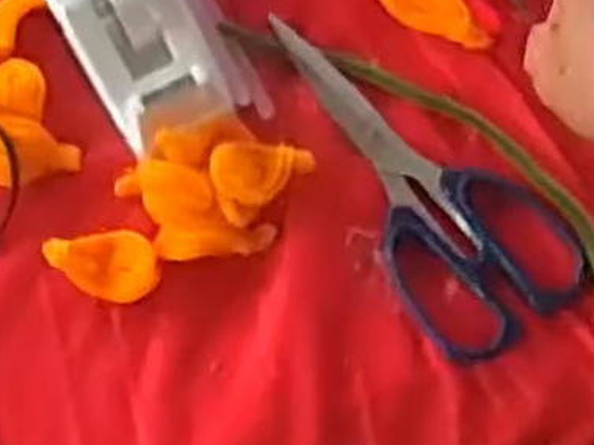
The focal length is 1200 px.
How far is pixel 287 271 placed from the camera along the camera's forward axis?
49.9 centimetres

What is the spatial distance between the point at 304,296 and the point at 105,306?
0.083 m

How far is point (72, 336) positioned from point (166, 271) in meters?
0.047

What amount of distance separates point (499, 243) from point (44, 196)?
0.645 feet

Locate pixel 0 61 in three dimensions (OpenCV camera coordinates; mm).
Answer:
(-135, -73, 540)

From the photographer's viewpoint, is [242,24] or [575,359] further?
[242,24]

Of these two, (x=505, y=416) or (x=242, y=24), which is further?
(x=242, y=24)

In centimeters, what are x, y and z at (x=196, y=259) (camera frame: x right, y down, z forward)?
(-4.2, 1.5, 50.3)

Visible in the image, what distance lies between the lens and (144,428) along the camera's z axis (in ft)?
1.591

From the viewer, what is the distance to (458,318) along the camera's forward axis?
0.492 m

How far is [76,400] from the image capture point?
0.490 metres

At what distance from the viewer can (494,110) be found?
52.2cm

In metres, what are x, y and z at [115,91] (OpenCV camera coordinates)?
(-0.080, -0.057, 0.521)

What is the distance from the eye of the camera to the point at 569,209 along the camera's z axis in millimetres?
498

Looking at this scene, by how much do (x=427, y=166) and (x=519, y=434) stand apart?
4.60 inches

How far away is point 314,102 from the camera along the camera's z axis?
1.717 feet

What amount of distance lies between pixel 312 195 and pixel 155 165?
0.067 m

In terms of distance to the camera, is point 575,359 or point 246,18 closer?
point 575,359

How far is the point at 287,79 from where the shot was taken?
0.527m

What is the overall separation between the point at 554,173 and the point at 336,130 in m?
0.095

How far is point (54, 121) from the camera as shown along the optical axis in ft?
1.735
